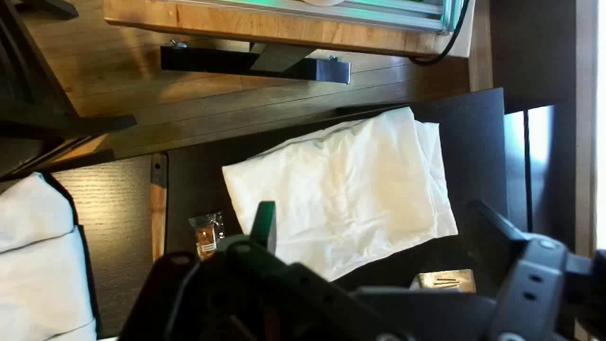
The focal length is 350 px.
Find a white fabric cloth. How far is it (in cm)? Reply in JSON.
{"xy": [352, 179], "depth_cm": 59.2}
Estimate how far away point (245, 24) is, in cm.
51.9
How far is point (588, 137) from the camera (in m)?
1.119
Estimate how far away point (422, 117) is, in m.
0.630
